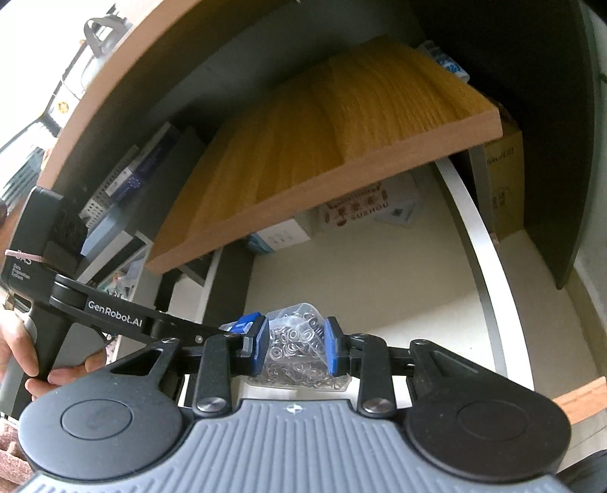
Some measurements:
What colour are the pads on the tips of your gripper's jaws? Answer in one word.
Blue
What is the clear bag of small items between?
Your gripper's two jaws
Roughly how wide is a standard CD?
About 12 centimetres
How much is the distance from the cardboard box at (x=501, y=182) to the surface at (x=379, y=197) (centimetres)? Tell me briefly.
I'd say 36 centimetres.
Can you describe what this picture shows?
A hand-held gripper holds a clear bag of small shiny items at an open drawer beneath a wood-topped desk, with boxes in the drawer and nearby.
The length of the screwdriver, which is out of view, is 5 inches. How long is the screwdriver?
The screwdriver is 5 inches long.
